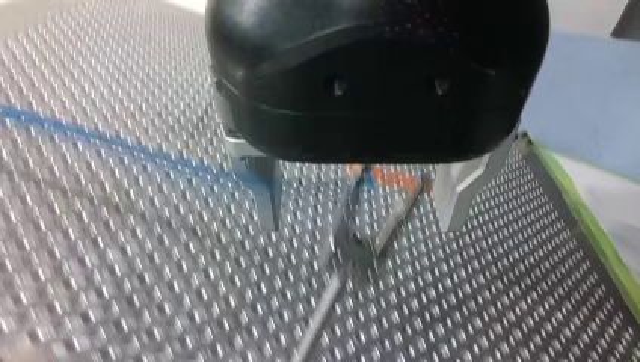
The camera sees the spot at pixel (506, 329) at a depth of 40.8 cm.
From the spot at pixel (171, 65) to the spot at pixel (506, 329) it is 49.4 cm.
Straight-line distance, the spot at pixel (565, 106) to the spot at pixel (412, 270): 90.8 cm.
As the crow flies, the spot at pixel (524, 300) to the spot at pixel (183, 109) is 41.3 cm.
The spot at pixel (565, 106) sits 112.7 cm from the camera.
Given the spot at pixel (171, 65) and the spot at pixel (524, 300), the farther one from the lens is the spot at pixel (171, 65).
Of the spot at pixel (412, 270) and the spot at pixel (183, 109), the camera is farther from the spot at pixel (183, 109).
